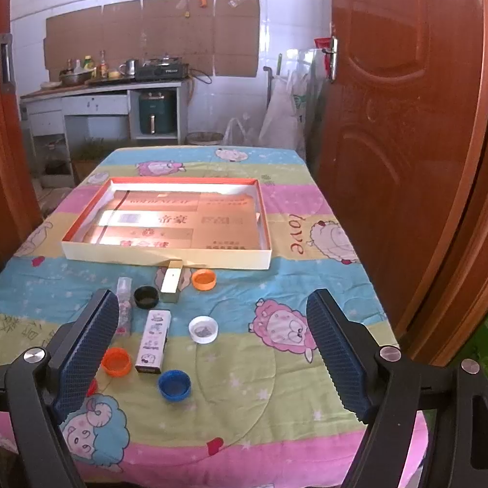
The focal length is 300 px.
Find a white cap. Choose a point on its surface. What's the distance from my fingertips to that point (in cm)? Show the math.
Where the fingertips would meet: at (217, 295), depth ≈ 12.9 cm
White cap: at (203, 329), depth ≈ 31.0 cm
Forward = object depth - fingertip depth = 31.0 - 12.9 = 18.1 cm
Right of the fingertips ≈ -1.4 cm
Down from the fingertips ≈ 9.0 cm
Total distance = sqrt(forward^2 + right^2 + down^2) = sqrt(18.1^2 + (-1.4)^2 + 9.0^2) = 20.3 cm
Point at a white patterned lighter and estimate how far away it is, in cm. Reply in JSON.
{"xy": [153, 340], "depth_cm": 28.6}
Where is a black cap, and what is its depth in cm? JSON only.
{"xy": [145, 296], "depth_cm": 35.2}
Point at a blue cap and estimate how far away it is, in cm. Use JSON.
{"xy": [174, 384], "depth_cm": 24.8}
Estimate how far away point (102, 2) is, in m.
1.844
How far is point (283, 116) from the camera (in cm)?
156.1
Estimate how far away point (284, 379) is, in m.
0.255
